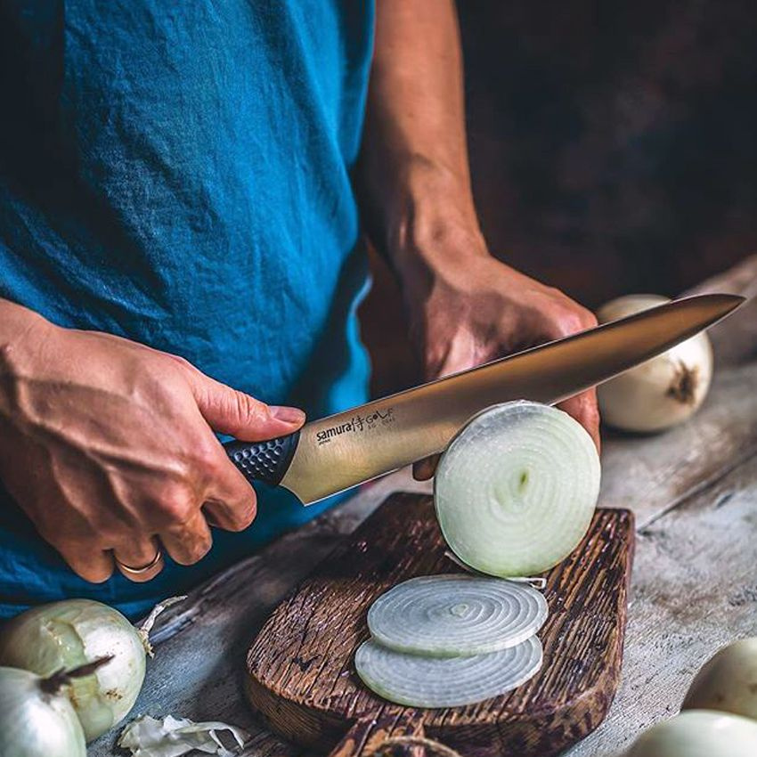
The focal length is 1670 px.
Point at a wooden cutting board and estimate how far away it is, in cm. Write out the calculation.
Location: (496, 726)
Opposite edges: (248, 662), (624, 627)
Size in the image = sqrt((624 - 248)^2 + (662 - 627)^2) = 378 px
True size ≈ 17.5 cm
Depth = focal length * true size / size in the image = 1670 * 17.5 / 378 = 77.3 cm
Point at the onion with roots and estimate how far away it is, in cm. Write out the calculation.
Location: (517, 488)
Opposite edges: (475, 568), (558, 410)
Size in the image = sqrt((558 - 475)^2 + (568 - 410)^2) = 178 px
True size ≈ 8.8 cm
Depth = focal length * true size / size in the image = 1670 * 8.8 / 178 = 82.6 cm
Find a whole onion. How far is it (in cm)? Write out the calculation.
Location: (655, 377)
Opposite edges: (655, 295), (655, 430)
Size in the image = 430 - 295 = 135 px
True size ≈ 8.5 cm
Depth = focal length * true size / size in the image = 1670 * 8.5 / 135 = 105.1 cm
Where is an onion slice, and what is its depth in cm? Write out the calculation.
Location: (445, 673)
Opposite edges: (360, 677), (538, 670)
Size in the image = sqrt((538 - 360)^2 + (677 - 670)^2) = 178 px
True size ≈ 8.0 cm
Depth = focal length * true size / size in the image = 1670 * 8.0 / 178 = 75.1 cm
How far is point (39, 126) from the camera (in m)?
0.795
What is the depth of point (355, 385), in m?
0.988
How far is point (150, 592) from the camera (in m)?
0.880
